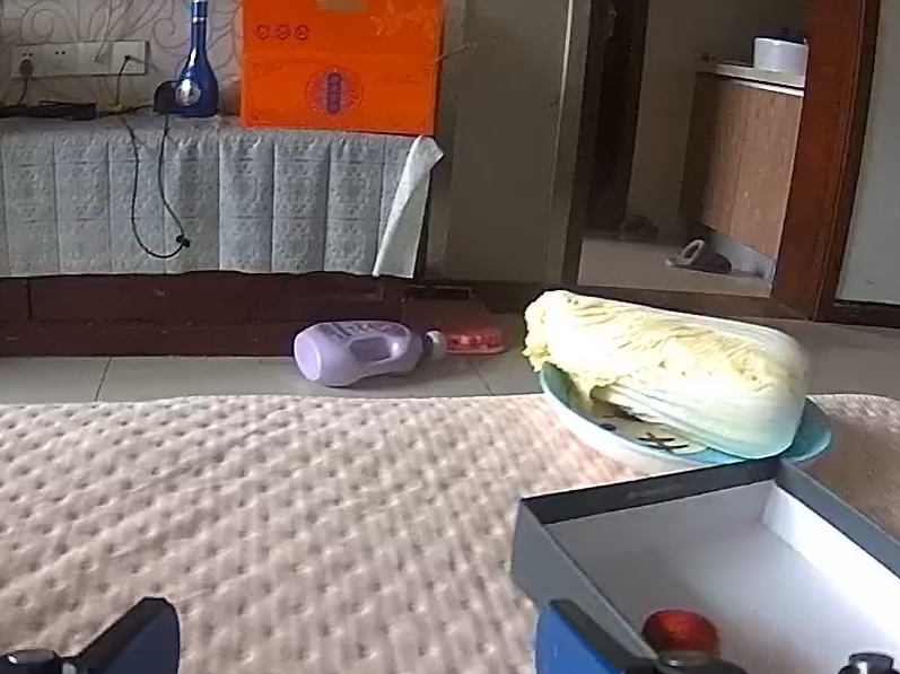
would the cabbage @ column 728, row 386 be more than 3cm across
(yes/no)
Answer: yes
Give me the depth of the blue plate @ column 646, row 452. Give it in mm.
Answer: The depth is 459mm.
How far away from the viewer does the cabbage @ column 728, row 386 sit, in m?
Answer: That's 0.488m.
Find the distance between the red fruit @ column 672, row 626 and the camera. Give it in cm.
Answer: About 31.6cm from the camera.
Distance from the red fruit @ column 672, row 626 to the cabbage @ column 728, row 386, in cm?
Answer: Roughly 22.5cm.
